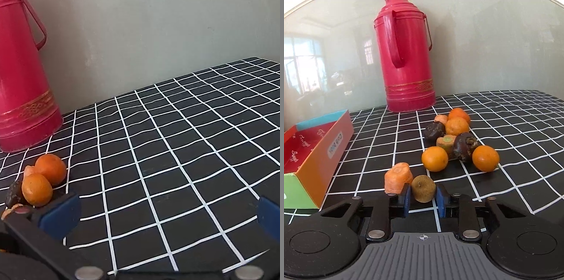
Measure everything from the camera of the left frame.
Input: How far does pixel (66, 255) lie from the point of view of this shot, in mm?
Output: 66 millimeters.
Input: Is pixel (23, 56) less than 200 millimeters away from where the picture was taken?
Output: No.
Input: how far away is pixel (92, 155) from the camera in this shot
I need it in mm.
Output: 379 millimeters.
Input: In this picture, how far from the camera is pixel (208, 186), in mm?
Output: 258 millimeters.
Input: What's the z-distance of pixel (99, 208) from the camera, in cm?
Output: 27.3 centimeters.
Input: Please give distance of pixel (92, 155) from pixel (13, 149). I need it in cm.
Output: 19.4 centimeters.
